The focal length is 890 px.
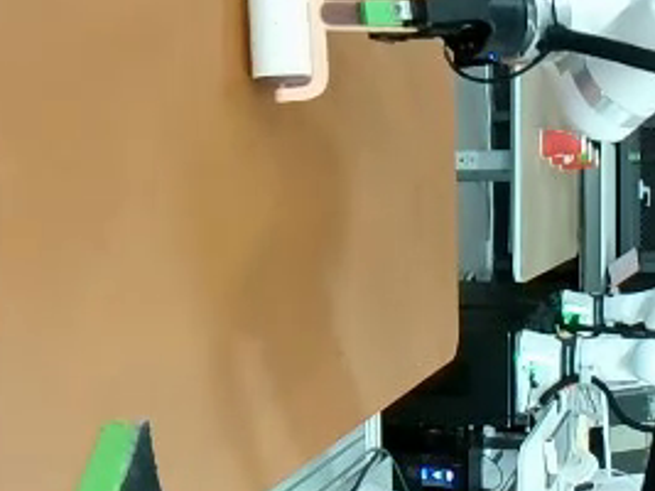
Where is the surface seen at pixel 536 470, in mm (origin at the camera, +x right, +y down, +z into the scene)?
(529, 583, 2201)

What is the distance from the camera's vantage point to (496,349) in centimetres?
201.0

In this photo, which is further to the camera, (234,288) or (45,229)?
(234,288)

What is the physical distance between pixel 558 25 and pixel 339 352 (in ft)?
1.227

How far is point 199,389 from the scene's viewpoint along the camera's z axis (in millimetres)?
610

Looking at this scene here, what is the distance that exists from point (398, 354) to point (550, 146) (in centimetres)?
135.5

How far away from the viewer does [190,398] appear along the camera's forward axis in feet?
1.975

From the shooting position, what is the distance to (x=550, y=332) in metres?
2.222

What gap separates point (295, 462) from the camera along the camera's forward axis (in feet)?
2.483

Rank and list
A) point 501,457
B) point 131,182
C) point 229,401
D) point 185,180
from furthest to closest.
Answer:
point 501,457 > point 229,401 > point 185,180 > point 131,182

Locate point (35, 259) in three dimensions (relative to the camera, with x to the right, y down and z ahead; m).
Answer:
(-0.155, 0.008, 0.455)

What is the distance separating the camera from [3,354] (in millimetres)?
432

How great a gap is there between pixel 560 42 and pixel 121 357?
49.9cm

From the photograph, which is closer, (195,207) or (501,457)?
(195,207)

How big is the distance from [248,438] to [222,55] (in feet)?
0.955

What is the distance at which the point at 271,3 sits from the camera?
646 mm

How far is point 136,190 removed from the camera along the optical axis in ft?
1.770

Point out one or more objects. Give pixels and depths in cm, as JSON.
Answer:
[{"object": "roller", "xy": [278, 15], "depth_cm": 64.7}]
